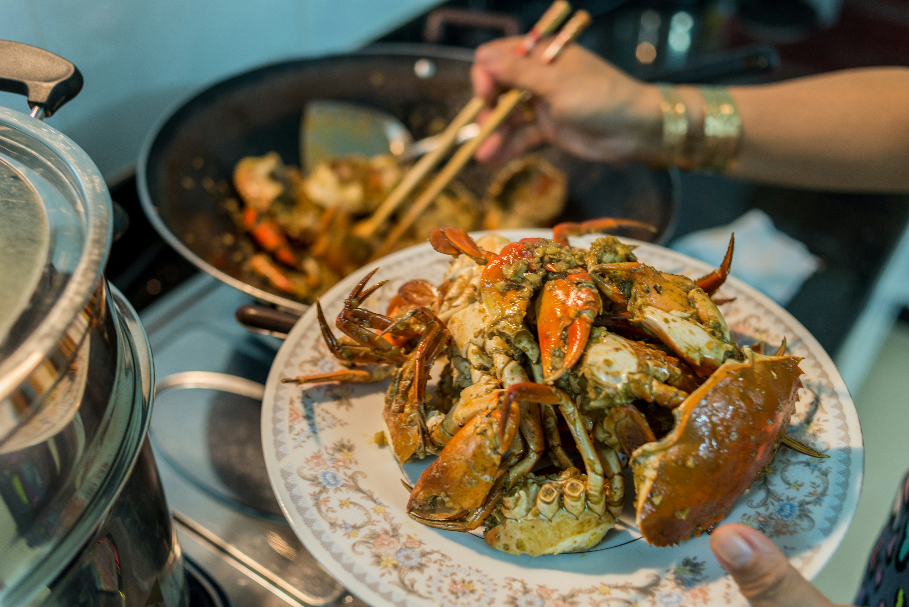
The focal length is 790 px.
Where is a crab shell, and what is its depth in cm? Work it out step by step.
Position in the image: (714, 448)
Edges: (644, 537), (786, 357)
Size in the image = sqrt((786 - 644)^2 + (537 - 357)^2) = 229 px
Actual size ≈ 9.1 cm
Depth = focal length * actual size / size in the image = 790 * 9.1 / 229 = 31.4 cm
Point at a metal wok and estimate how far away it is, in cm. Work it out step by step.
Position in the image: (275, 121)
Edges: (141, 154), (672, 176)
Size in the image = sqrt((672 - 141)^2 + (176 - 154)^2) = 531 px
Actual size ≈ 38.6 cm
Depth = focal length * actual size / size in the image = 790 * 38.6 / 531 = 57.4 cm
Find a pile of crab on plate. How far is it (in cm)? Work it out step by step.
Position in the image: (566, 389)
Edges: (286, 379), (817, 455)
Size in the image = sqrt((817 - 286)^2 + (455 - 379)^2) = 536 px
Actual size ≈ 22.6 cm
Depth = focal length * actual size / size in the image = 790 * 22.6 / 536 = 33.3 cm
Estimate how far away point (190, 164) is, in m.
0.538
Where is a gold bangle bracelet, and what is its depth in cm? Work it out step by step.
Position in the image: (719, 128)
Edges: (719, 86), (719, 171)
Size in the image = 171 - 86 = 85 px
Actual size ≈ 5.7 cm
Depth = focal length * actual size / size in the image = 790 * 5.7 / 85 = 53.0 cm
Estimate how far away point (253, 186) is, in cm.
54.6
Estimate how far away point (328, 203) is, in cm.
56.3
